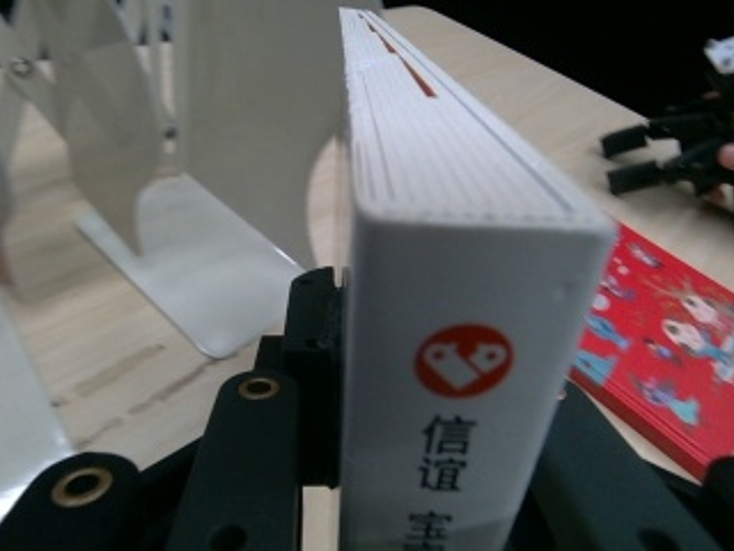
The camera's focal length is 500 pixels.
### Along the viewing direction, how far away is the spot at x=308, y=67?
0.235 m

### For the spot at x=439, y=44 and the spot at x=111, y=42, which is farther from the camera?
the spot at x=439, y=44

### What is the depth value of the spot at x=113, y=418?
0.216 m

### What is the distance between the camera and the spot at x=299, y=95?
0.246 m

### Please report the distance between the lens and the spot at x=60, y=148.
0.333 m

